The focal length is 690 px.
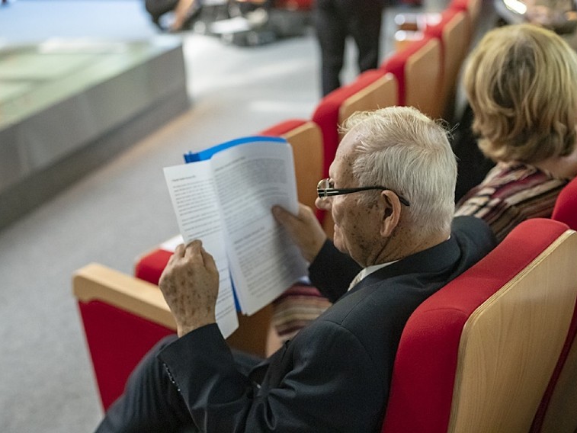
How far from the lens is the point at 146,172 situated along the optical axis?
392 centimetres

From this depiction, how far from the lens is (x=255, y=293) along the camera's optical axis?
1479 millimetres

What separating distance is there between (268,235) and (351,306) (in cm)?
45

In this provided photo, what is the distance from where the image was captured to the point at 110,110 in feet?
13.3

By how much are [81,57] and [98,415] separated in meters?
3.06

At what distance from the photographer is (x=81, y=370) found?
230 centimetres

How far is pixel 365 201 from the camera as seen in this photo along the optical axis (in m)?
1.15

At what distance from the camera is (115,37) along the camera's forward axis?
708 centimetres

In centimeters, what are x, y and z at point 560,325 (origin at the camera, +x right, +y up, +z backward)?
(48, -19, -124)

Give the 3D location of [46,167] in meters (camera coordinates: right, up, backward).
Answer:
(-1.27, 0.26, -3.60)

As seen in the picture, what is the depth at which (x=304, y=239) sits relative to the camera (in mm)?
1531

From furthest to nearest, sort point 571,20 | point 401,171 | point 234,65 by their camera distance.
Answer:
point 234,65
point 571,20
point 401,171

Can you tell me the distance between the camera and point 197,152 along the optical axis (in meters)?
1.28

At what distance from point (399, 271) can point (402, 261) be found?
18 millimetres

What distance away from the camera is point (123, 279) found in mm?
1704

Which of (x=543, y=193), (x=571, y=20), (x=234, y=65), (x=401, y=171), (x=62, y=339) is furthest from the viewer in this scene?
(x=234, y=65)

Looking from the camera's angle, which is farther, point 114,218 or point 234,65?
point 234,65

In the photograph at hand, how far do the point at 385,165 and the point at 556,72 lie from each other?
68 centimetres

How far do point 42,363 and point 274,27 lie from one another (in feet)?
16.6

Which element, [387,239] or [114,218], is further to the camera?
[114,218]

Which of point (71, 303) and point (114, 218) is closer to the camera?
point (71, 303)

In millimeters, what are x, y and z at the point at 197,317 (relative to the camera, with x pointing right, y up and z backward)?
(-163, -182, -1239)

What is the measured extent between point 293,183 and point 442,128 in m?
0.40
